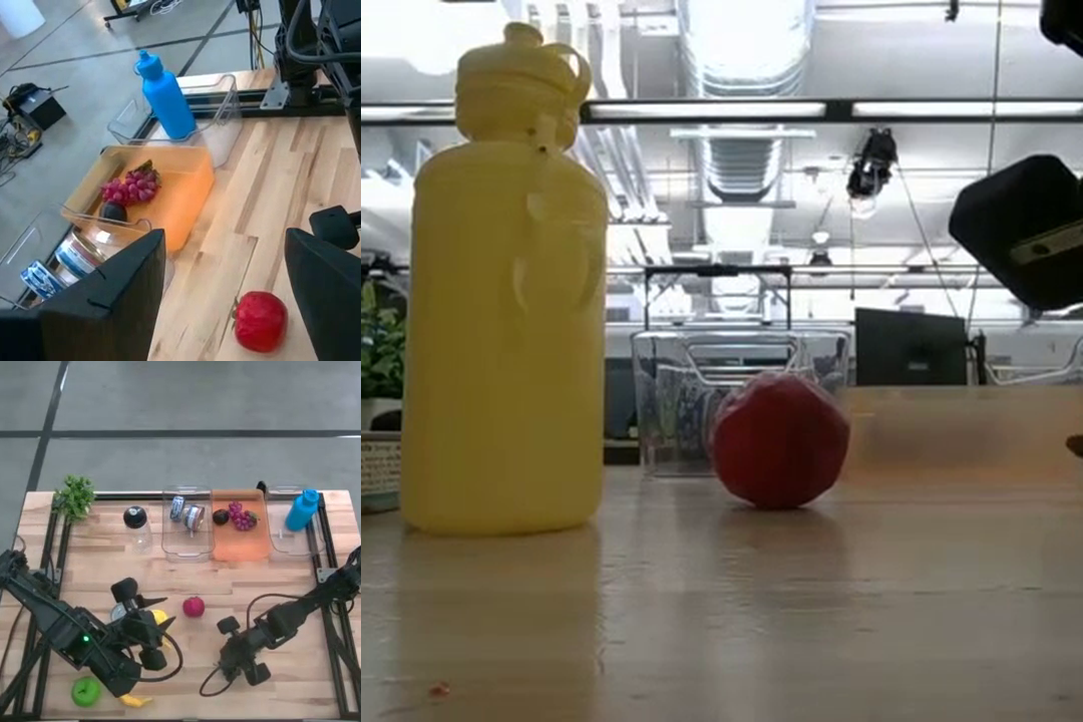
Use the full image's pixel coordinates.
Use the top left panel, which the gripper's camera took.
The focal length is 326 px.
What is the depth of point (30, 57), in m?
4.76
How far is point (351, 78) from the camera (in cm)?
27.2
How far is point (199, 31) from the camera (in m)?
3.27
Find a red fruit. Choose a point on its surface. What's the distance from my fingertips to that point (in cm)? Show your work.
Where the fingertips would meet: at (227, 240), depth ≈ 11.0 cm
Red fruit: at (260, 321), depth ≈ 36.2 cm
Ahead = object depth - fingertip depth = 36.2 - 11.0 = 25.2 cm
Right of the fingertips ≈ 6.0 cm
Down from the fingertips ≈ 13.6 cm
Straight-line distance = √(ahead² + right² + down²) = √(25.2² + 6.0² + 13.6²) = 29.3 cm
